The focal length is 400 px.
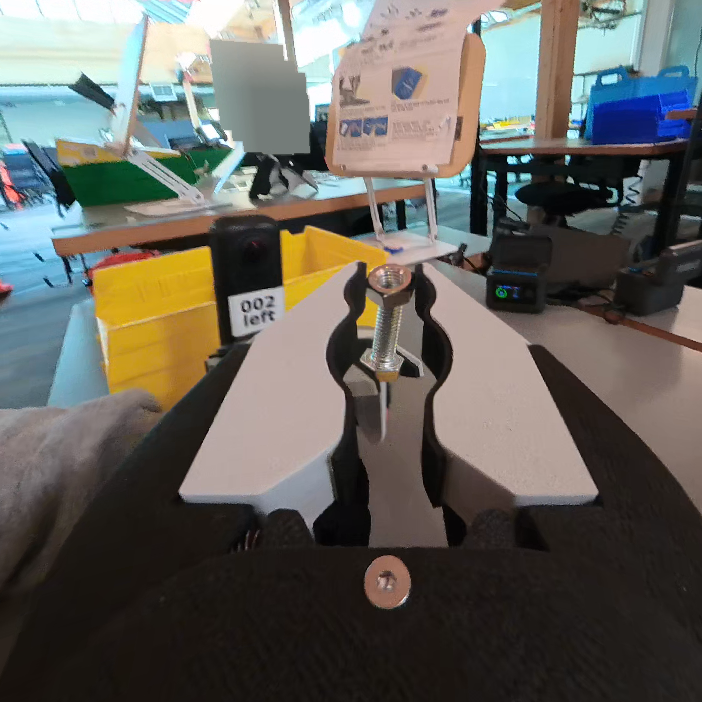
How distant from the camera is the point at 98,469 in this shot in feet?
0.92

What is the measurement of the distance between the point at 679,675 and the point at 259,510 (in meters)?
0.06

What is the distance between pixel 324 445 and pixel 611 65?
203.25 inches

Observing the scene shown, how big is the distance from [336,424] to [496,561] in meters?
0.04

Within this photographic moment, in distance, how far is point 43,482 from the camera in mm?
272

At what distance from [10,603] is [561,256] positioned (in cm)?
68.7

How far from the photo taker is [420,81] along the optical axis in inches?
25.64

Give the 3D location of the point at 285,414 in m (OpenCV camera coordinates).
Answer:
(-0.012, 0.011, 0.082)

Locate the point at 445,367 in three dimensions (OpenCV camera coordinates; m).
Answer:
(0.022, 0.003, 0.090)

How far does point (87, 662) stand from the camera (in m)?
0.05

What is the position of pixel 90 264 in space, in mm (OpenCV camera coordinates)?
(-2049, -725, 3408)

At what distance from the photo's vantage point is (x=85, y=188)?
3.397 feet

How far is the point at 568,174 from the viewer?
1.71 meters

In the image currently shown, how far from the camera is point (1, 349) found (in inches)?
90.27

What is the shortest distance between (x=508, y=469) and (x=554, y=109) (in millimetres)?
3202

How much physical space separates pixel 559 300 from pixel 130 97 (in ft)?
2.50

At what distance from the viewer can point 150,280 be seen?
1.732ft

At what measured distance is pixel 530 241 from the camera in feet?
1.66
